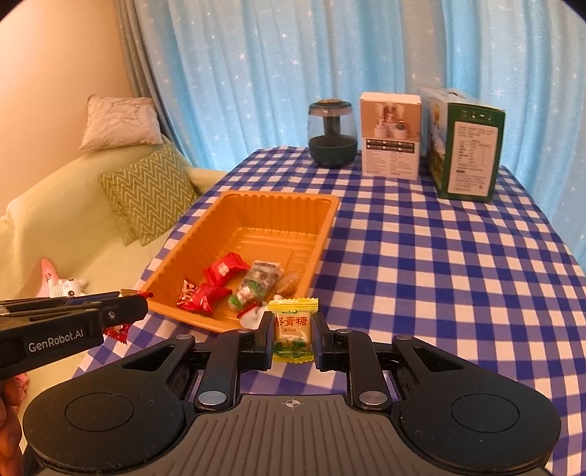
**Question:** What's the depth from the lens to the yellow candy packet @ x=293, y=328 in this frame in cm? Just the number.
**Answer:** 13.8

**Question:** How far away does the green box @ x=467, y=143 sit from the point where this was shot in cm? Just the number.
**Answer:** 40.9

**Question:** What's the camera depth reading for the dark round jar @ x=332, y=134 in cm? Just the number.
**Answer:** 62.2

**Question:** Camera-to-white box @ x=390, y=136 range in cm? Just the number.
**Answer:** 53.2

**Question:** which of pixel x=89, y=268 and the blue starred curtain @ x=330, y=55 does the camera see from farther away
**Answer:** pixel x=89, y=268

